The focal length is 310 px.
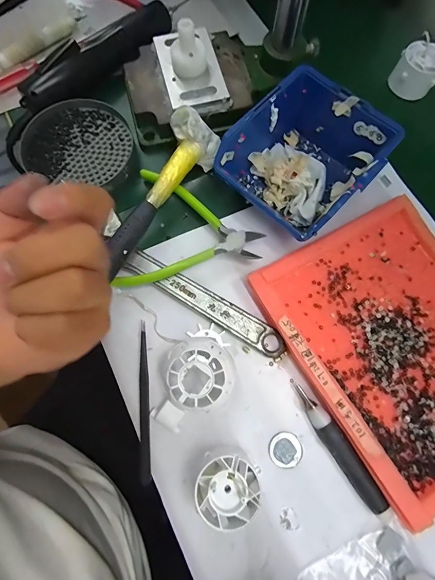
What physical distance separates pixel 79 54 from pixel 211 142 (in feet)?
0.601

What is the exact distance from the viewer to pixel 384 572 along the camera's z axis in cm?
23.8

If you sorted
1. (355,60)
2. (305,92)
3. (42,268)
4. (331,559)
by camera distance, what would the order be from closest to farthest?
1. (42,268)
2. (331,559)
3. (305,92)
4. (355,60)

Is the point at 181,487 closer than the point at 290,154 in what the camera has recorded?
Yes

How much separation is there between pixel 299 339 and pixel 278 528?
152mm

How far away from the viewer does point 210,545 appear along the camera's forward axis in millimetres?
243

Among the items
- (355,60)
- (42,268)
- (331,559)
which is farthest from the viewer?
(355,60)

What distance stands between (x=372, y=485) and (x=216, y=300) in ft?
0.638

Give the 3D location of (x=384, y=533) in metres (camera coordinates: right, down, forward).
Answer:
(0.134, 0.195, 0.246)

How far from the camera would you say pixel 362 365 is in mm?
270

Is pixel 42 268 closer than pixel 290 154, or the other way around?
pixel 42 268

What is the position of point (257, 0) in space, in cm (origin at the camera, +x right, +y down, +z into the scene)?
(6.1, -44.0, 46.8)

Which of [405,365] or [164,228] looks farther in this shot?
[164,228]

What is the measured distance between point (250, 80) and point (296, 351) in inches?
11.53

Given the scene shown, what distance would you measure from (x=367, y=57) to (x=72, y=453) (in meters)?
0.892

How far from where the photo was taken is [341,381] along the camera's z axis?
262 mm

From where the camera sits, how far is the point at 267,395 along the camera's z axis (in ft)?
0.897

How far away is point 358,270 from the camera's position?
296 millimetres

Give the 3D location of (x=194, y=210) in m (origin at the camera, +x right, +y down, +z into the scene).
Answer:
(-0.024, -0.083, 0.320)

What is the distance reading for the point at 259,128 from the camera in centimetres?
30.3

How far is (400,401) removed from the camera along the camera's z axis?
0.259 metres

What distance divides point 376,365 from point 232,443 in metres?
0.142

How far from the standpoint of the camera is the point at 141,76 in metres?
0.333
